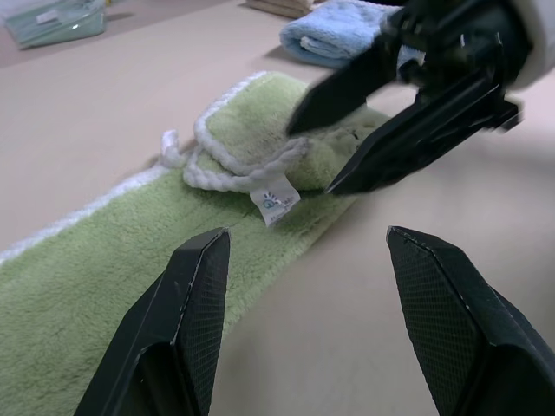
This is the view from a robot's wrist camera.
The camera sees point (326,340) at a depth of 5.6 in.
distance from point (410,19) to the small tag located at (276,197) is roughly 4.2 in
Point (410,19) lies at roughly 6.1 in from the camera.
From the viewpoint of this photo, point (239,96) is 9.4 in away.
